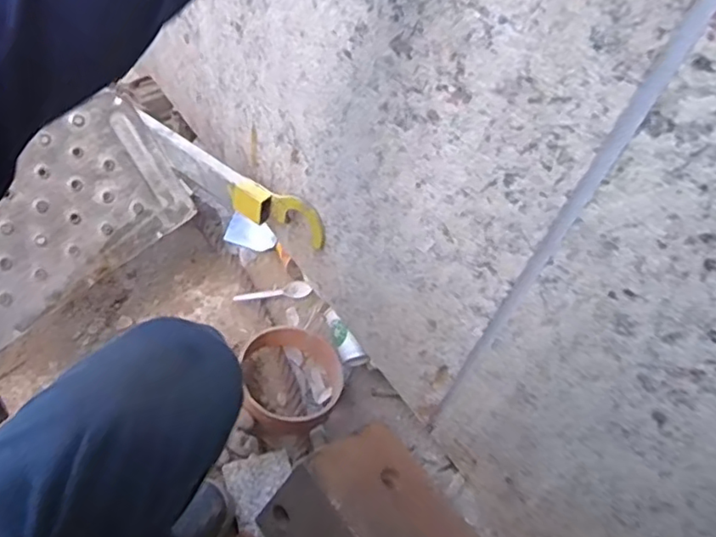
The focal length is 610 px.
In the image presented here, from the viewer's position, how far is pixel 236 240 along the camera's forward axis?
45.59 inches

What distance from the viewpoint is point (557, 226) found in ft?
1.699

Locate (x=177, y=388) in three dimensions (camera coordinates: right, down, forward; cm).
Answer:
(-14.4, 9.6, 47.6)

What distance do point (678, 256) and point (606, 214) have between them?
2.13 inches

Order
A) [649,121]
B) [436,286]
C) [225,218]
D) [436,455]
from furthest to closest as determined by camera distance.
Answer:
[225,218] > [436,455] > [436,286] > [649,121]

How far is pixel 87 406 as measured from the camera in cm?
46.5

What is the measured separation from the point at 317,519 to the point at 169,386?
1.152 ft

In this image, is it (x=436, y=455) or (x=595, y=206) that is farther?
(x=436, y=455)

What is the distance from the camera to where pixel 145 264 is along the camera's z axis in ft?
3.556

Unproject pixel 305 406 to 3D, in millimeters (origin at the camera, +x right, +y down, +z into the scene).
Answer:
(-88, 217, 976)

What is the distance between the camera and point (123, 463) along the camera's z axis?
0.465 m

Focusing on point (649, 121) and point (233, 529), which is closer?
point (649, 121)

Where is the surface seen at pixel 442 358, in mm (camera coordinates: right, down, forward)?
(95, 107, 764)

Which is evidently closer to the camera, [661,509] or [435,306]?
[661,509]

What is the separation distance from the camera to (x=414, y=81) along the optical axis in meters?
0.569

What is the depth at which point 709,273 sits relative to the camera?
0.433m

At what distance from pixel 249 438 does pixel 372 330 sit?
0.822 feet

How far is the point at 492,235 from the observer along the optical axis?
584 mm

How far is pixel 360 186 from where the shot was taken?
2.403ft

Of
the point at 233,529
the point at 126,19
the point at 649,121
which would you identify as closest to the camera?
the point at 126,19

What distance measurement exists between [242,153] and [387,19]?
0.496m

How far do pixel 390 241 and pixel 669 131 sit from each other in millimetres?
367

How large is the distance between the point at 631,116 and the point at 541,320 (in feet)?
0.725
